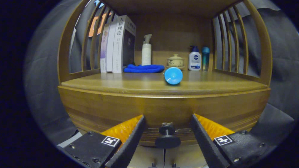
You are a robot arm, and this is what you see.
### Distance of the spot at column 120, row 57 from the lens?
It's roughly 32.1 cm from the lens.

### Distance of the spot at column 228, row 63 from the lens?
It's roughly 28.3 cm from the lens.

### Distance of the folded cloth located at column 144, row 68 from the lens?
It's roughly 33.9 cm from the lens.

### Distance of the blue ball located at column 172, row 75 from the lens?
It's roughly 15.6 cm from the lens.

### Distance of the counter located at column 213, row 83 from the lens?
It's roughly 15.8 cm from the lens.

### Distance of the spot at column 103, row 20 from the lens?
It's roughly 28.0 cm from the lens.

